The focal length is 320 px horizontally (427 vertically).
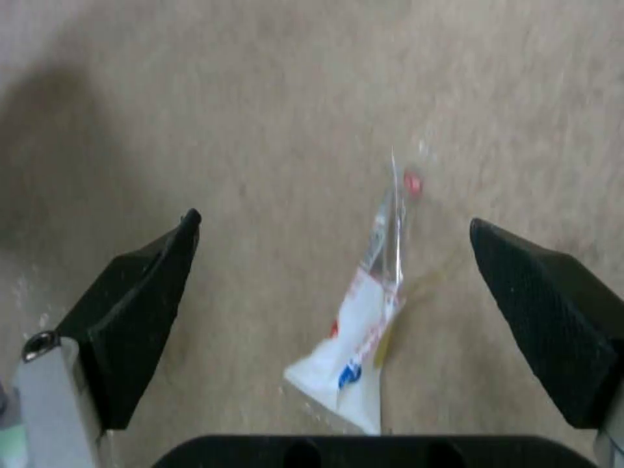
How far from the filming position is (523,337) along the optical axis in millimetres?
94

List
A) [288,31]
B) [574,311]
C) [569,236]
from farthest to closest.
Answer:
[288,31] → [569,236] → [574,311]

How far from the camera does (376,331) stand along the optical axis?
0.706 feet

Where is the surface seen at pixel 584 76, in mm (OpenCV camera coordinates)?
(197, -86, 228)

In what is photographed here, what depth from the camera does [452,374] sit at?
0.680ft

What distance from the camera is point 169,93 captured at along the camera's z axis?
28.7 centimetres

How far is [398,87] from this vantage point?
25.1 centimetres

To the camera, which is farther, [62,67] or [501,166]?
[62,67]

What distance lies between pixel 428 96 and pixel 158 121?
23.1 centimetres

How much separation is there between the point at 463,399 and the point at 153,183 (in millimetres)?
269

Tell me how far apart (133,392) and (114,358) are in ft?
0.04

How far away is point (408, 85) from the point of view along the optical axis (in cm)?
25.0

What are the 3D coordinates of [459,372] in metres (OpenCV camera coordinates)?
(0.096, 0.068, 0.207)

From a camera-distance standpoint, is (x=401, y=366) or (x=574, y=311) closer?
(x=574, y=311)

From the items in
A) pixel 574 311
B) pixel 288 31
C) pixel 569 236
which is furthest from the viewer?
pixel 288 31

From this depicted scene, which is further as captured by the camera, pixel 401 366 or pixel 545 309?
pixel 401 366

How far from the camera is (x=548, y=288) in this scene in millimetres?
84

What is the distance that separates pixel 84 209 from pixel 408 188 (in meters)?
0.28

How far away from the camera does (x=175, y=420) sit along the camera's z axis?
22.9 centimetres

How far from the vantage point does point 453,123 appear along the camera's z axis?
0.24m

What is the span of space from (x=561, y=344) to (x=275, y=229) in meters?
0.19

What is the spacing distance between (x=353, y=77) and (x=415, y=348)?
164 mm

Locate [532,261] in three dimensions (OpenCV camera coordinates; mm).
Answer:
(63, 6, 90)
